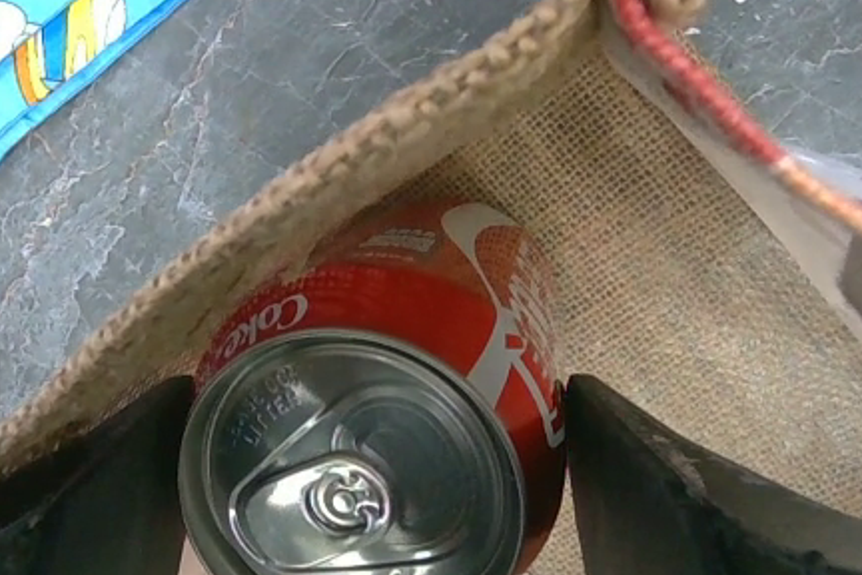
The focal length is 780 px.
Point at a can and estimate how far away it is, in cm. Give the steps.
Pixel: (374, 464)
Opposite edges: (185, 442), (561, 420)
Apparent size = √((561 − 185)² + (442 − 420)²) = 377 px
Physical size ≈ 5.7 cm
Depth = focal length × physical size ÷ apparent size = 780 × 5.7 ÷ 377 = 11.8 cm
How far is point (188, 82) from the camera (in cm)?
22.6
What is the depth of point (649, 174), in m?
0.20
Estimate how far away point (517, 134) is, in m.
0.21
